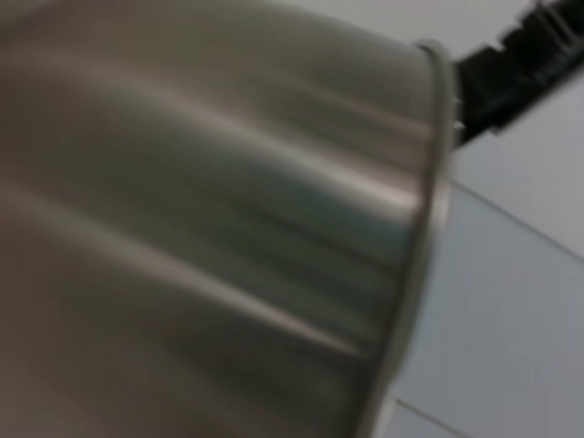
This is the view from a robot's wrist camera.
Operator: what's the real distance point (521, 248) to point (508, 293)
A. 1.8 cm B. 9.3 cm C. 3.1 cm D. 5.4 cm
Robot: D. 5.4 cm
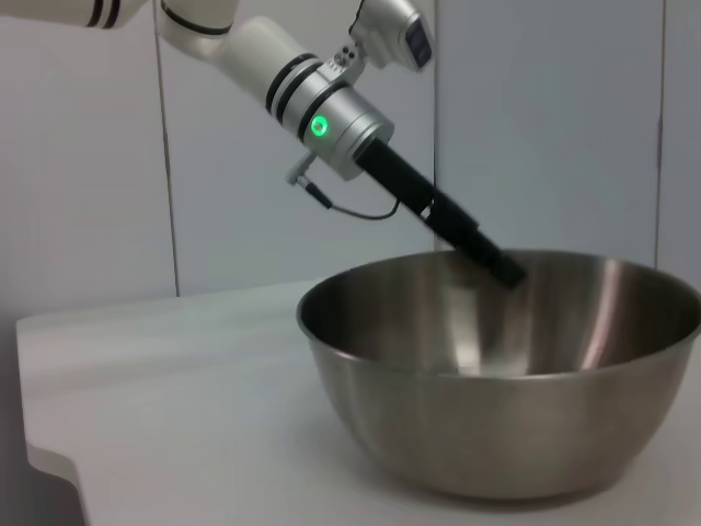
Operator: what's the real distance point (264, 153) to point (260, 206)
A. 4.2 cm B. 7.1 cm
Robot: B. 7.1 cm
